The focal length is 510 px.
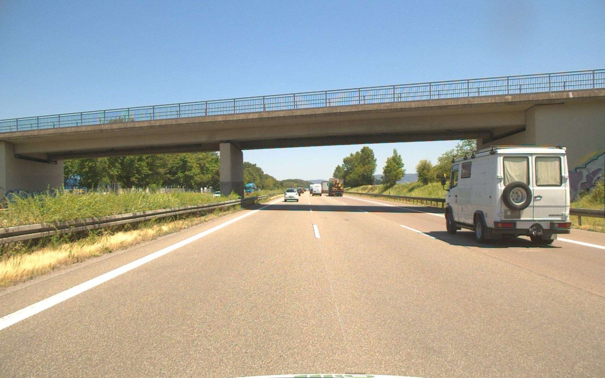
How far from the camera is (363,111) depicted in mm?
34721

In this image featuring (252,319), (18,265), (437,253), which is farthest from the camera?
(437,253)

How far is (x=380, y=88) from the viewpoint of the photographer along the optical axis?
34.7 meters

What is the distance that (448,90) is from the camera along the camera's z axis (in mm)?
35638

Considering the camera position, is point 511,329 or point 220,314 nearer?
point 511,329

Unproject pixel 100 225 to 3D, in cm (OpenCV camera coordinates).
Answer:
(-588, 108, 1449)

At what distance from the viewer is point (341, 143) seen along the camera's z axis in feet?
146

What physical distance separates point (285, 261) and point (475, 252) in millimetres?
4921

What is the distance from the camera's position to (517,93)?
31804 millimetres

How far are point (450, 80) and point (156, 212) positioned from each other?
2184cm

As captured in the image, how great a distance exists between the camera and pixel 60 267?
1026 cm

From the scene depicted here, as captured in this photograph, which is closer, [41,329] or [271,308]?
[41,329]

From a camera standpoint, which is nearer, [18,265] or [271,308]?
[271,308]

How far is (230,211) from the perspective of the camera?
3307cm

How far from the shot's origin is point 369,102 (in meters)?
34.9

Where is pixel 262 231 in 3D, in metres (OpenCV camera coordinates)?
(-1.65, 1.59, 18.81)

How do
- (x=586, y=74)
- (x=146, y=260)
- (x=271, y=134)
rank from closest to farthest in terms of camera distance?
(x=146, y=260) < (x=586, y=74) < (x=271, y=134)

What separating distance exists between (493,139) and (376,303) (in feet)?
121

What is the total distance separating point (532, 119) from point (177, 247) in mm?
26740

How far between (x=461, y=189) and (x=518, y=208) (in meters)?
4.19

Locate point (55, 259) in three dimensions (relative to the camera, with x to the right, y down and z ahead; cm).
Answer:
(-522, 144, 1053)

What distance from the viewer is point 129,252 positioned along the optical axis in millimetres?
12446

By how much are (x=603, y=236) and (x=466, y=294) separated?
11.8m
